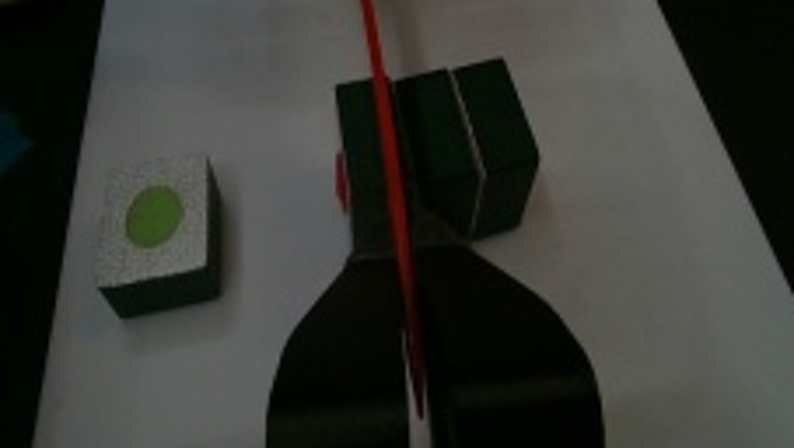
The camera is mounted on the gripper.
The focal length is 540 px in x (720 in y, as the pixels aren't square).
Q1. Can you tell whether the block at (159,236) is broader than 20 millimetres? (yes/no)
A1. Yes.

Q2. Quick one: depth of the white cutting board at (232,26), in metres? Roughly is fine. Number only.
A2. 0.24

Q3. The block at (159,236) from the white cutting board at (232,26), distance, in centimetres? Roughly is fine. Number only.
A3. 9

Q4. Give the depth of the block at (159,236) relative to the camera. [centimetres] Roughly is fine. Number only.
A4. 18

